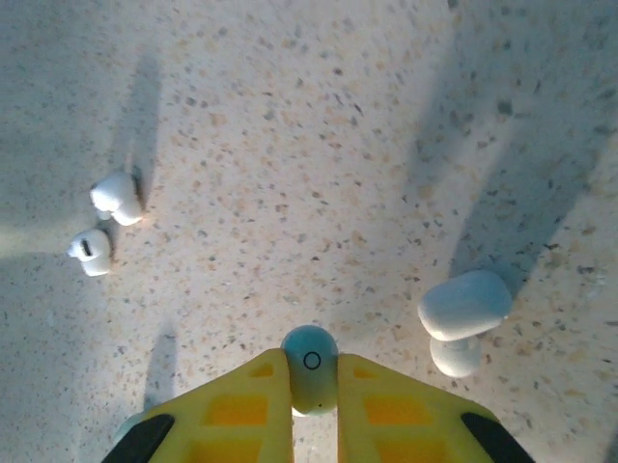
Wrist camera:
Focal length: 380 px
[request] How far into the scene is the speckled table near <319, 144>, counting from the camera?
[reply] 11.8 centimeters
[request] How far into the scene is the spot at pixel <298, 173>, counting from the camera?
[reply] 12.3 centimeters
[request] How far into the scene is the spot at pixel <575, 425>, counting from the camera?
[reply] 8.7 centimeters
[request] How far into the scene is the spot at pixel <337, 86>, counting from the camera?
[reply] 11.4 centimeters
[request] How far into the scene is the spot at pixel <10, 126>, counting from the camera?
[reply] 23.5 centimeters
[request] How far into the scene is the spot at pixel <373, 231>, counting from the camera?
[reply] 11.1 centimeters
